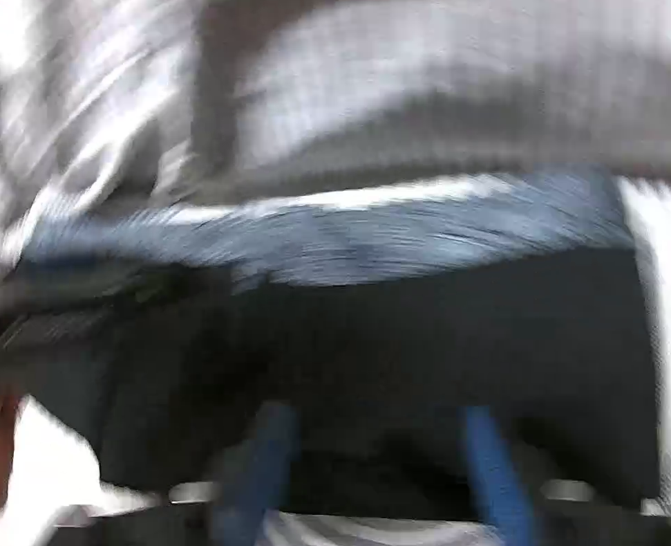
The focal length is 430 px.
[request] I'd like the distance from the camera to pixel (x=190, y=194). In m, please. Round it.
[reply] 0.33 m
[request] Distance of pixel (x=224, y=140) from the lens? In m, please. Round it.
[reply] 0.28 m
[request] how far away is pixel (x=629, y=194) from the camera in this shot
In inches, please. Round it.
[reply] 7 in
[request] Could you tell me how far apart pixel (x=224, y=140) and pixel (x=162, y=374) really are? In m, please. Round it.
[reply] 0.16 m
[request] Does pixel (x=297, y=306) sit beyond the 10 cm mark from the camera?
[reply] yep
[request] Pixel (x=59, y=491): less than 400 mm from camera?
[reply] yep
